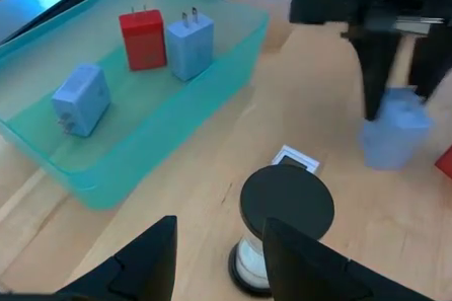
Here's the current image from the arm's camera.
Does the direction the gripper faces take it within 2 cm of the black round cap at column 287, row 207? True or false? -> false
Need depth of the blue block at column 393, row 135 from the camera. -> The z-distance from the camera to the blue block at column 393, row 135 is 26.4 cm.
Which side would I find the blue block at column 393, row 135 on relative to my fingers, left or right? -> To center on the blue block at column 393, row 135, the arm must translate right.
